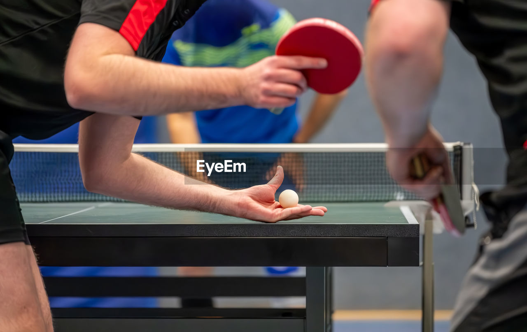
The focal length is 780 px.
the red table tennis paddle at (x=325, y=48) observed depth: 134.0 centimetres
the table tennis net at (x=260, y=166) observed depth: 210.6 centimetres
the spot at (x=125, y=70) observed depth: 128.5 centimetres
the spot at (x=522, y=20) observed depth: 102.0 centimetres
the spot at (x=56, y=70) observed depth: 140.5 centimetres
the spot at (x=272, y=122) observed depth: 275.2 centimetres
